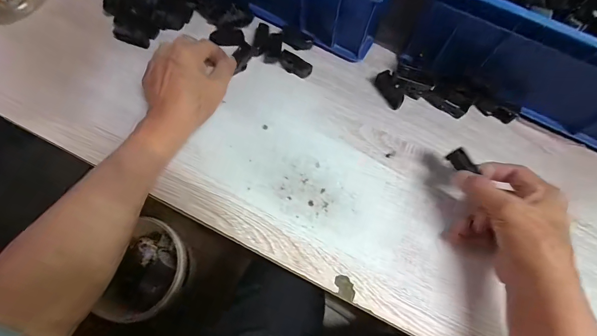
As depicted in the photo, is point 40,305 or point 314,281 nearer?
point 40,305

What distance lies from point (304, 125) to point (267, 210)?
0.118m

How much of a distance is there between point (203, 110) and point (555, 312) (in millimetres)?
373

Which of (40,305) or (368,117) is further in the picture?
(368,117)

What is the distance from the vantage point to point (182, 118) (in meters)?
0.333

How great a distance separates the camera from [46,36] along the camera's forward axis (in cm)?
47.4

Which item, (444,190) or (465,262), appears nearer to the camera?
(465,262)

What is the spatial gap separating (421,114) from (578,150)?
20.0cm

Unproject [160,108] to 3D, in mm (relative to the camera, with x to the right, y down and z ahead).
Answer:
(-144, -63, 327)

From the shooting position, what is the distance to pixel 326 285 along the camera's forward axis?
0.336 meters

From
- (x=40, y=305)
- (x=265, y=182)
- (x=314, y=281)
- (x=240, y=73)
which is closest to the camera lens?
(x=40, y=305)

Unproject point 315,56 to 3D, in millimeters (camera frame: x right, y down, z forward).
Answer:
(23, -155, 440)

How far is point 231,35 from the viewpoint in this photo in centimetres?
43.9

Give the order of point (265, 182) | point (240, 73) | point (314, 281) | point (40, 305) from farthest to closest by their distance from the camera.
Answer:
1. point (240, 73)
2. point (265, 182)
3. point (314, 281)
4. point (40, 305)

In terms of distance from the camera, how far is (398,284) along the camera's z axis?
1.104 ft

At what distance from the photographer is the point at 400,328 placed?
1.066 feet

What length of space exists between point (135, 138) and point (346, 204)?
238 mm

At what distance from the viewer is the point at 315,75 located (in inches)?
16.85

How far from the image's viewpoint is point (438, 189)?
376 mm

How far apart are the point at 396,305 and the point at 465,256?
0.092 meters

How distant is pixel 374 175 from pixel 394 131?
0.067 meters

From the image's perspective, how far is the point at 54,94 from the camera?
0.509m

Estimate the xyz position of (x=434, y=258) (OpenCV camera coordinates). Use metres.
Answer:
(0.150, 0.100, 0.348)
